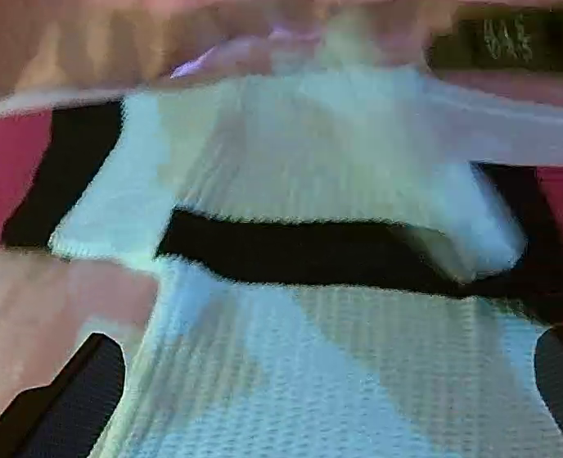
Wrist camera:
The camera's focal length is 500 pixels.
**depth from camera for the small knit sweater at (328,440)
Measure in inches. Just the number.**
8.8

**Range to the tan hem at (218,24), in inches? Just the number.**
14.5

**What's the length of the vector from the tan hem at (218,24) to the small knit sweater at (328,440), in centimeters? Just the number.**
30.6

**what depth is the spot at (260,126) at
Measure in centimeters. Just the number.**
38.1

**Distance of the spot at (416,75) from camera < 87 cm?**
Yes

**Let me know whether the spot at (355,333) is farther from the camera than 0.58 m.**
No

